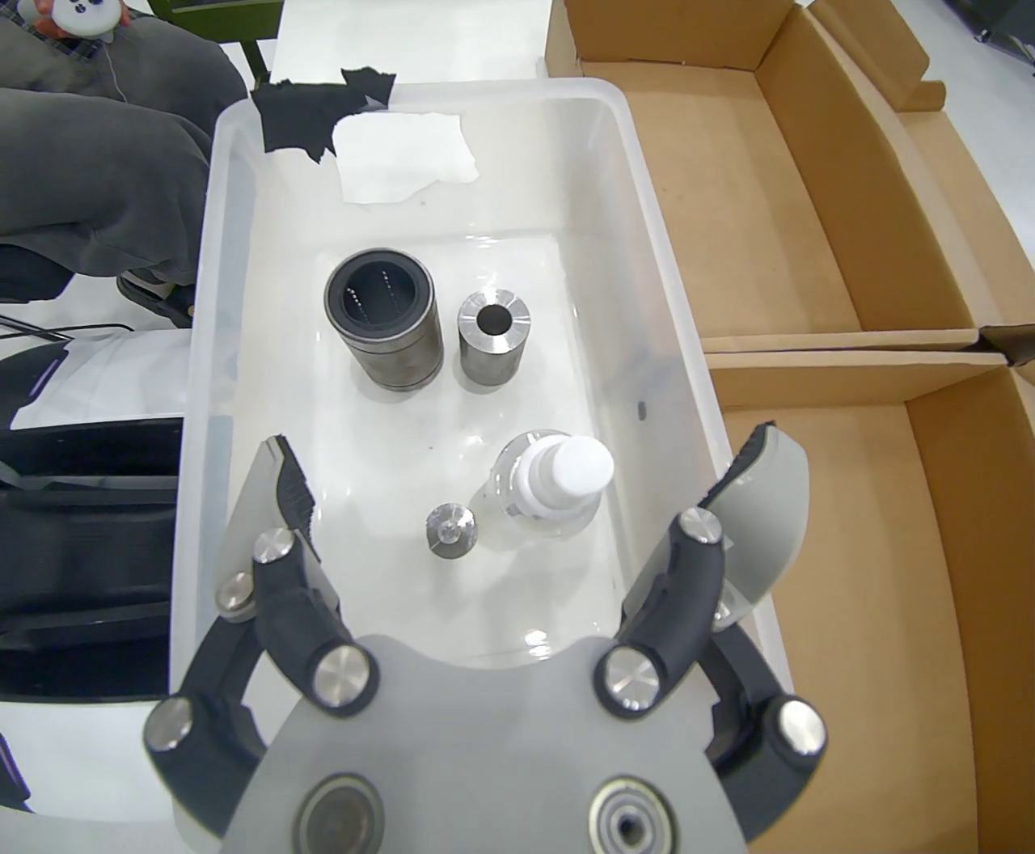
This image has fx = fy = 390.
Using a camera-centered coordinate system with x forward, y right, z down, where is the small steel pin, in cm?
[17.6, -2.6, 5.5]
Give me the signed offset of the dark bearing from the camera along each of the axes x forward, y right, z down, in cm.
[17.8, -5.6, -3.8]
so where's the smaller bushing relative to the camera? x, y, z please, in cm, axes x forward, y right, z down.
[20.1, -0.8, -3.8]
